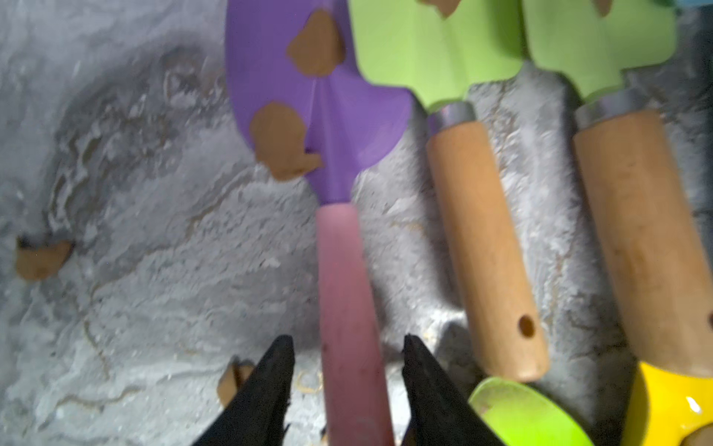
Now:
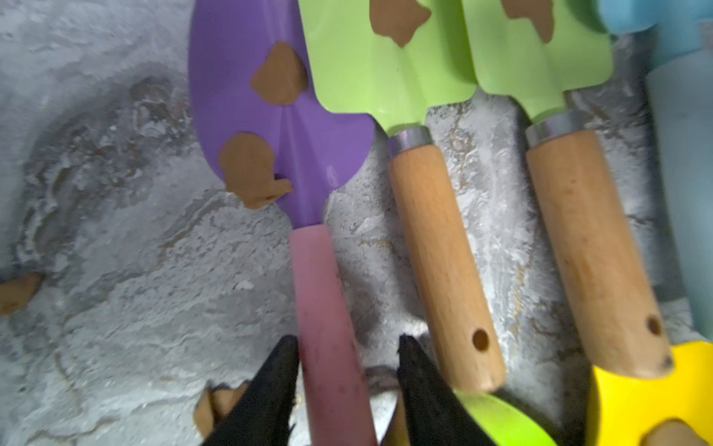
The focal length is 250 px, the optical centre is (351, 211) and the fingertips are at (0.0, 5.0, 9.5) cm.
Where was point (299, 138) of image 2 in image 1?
[332, 112]
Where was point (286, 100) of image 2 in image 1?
[322, 71]
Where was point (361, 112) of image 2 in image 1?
[401, 85]
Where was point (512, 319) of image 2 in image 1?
[547, 311]
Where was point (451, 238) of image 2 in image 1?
[497, 219]
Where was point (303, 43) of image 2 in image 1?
[345, 9]
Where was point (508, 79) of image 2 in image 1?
[563, 53]
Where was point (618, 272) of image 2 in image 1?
[678, 263]
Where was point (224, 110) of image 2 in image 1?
[258, 80]
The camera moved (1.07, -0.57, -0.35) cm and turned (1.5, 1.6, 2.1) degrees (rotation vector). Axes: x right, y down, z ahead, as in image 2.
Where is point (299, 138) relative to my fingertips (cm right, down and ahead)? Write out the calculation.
In image 1: (332, 112)
Lens distortion: small
Corrected for the turn = (332, 112) rotated by (-1.5, -1.6, -2.1) degrees = (322, 120)
Disparity in x = 322 - 299 = 23 px
Pixels from centre = 322 - 351 = -29 px
Depth = (focal length · move right - pixels from centre · move ahead) / disparity = (250 · 1.07 - (-29) · (-0.35)) / 23 = (267.5 - 10.15) / 23 = 257.35 / 23 = 11.2 cm
Right of the camera ≈ -2.3 cm
Down from the camera ≈ -3.0 cm
Offset = (right, down, depth) - fingertips = (-2.3, -3.0, 11.2) - (0.0, 5.0, 9.5) = (-2.3, -8.0, 1.7) cm
Would closing now pinch that exact spot? no
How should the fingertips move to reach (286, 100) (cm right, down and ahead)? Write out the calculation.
In image 1: (322, 71)
Lens distortion: small
Corrected for the turn = (322, 71) rotated by (-1.5, -1.6, -2.1) degrees = (310, 80)
Disparity in x = 310 - 286 = 24 px
Pixels from centre = 310 - 351 = -41 px
Depth = (focal length · move right - pixels from centre · move ahead) / disparity = (250 · 1.07 - (-41) · (-0.35)) / 24 = (267.5 - 14.35) / 24 = 253.15 / 24 = 10.5 cm
Right of the camera ≈ -2.7 cm
Down from the camera ≈ -4.4 cm
Offset = (right, down, depth) - fingertips = (-2.7, -4.4, 10.5) - (0.0, 5.0, 9.5) = (-2.7, -9.4, 1.0) cm
Would closing now pinch that exact spot? no
